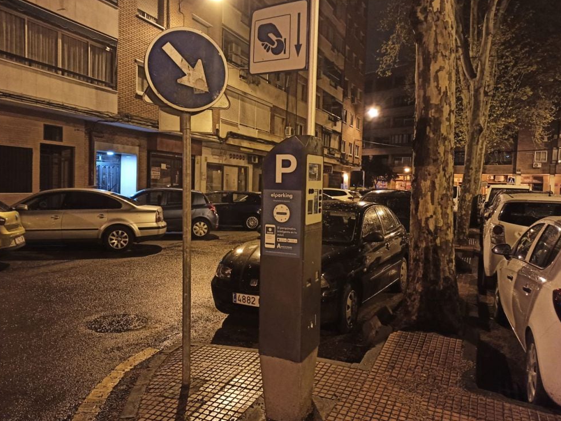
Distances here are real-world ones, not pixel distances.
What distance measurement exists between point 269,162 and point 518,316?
3.15m

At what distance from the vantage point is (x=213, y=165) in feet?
77.4

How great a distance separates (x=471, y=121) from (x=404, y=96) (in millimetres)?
48646

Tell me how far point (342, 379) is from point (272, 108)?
2547cm

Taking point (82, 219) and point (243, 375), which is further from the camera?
point (82, 219)

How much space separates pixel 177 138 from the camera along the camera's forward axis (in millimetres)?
21027

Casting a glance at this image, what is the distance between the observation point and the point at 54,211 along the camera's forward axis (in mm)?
9965

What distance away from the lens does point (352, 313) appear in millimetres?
5540

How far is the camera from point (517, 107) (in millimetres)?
25873

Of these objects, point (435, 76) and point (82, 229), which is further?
point (82, 229)

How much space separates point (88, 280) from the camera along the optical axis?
297 inches

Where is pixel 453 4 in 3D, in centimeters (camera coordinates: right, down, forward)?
(217, -259, 536)

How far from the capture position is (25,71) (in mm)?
13857

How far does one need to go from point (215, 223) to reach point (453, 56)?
9.11m

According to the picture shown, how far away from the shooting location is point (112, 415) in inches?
137

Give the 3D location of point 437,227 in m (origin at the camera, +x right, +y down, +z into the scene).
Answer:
(1.88, 0.20, 5.17)

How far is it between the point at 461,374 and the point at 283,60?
3.13 meters

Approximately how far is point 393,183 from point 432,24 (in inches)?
2290

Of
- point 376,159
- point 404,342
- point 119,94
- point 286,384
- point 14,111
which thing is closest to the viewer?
point 286,384

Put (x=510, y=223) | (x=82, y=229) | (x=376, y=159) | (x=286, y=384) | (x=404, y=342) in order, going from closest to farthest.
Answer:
(x=286, y=384) < (x=404, y=342) < (x=510, y=223) < (x=82, y=229) < (x=376, y=159)

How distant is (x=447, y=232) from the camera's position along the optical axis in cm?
522

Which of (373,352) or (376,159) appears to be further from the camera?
(376,159)

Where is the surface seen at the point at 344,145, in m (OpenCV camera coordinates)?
(6.33, -6.39, 42.22)
